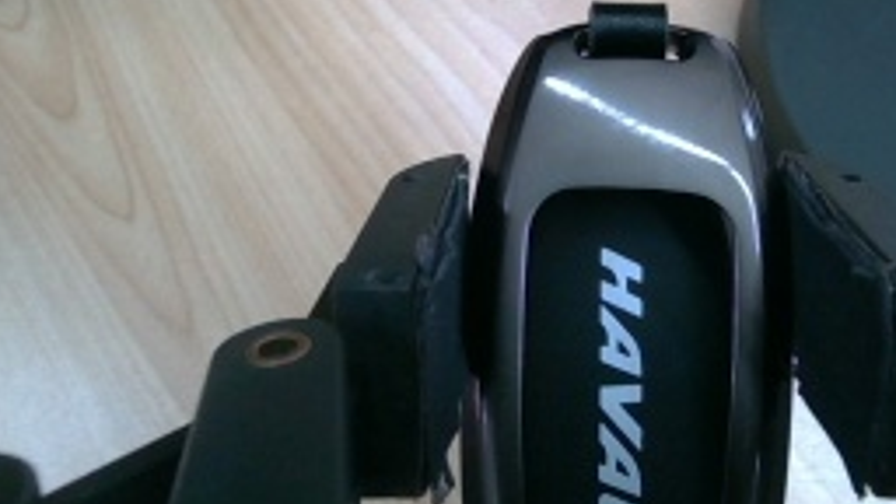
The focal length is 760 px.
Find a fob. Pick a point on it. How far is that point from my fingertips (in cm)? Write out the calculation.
Where the fingertips would meet: at (618, 215), depth ≈ 11.2 cm
Fob: at (628, 390), depth ≈ 8.4 cm
Ahead = object depth − fingertip depth = 8.4 − 11.2 = -2.8 cm
Right of the fingertips ≈ -0.1 cm
Down from the fingertips ≈ 1.8 cm
Straight-line distance = √(ahead² + right² + down²) = √((-2.8)² + (-0.1)² + 1.8²) = 3.3 cm
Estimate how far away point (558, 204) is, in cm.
8.7
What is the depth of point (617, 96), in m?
0.09
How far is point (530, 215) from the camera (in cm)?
8.7
